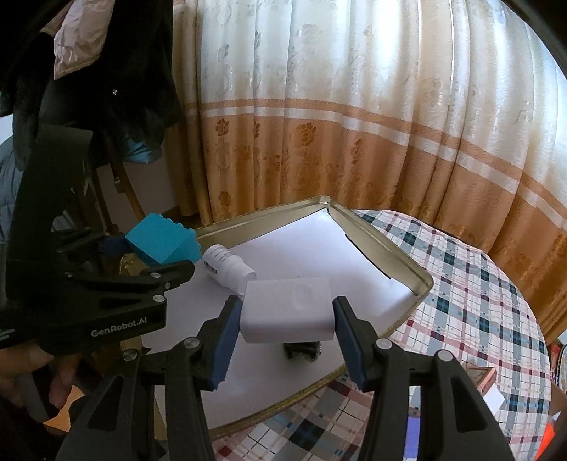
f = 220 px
Depth estimate for the surface at (357, 328), please. Roughly is fine. Tell me briefly.
About 84 millimetres from the camera.
Tell me how far into the scene the white cylindrical bottle at (227, 268) sits, measured from the camera. Roughly is fine. Tell me briefly.
Somewhere near 205 millimetres.
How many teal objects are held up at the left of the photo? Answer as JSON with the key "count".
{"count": 1}
What distance is the white rectangular charger block at (288, 309) from the camera at? Roughly is fine. Tell me briefly.
112 millimetres, roughly.
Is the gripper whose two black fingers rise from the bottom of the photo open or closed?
The gripper is closed on a white block.
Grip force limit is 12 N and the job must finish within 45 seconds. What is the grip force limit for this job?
12 N
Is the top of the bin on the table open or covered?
Open at the top
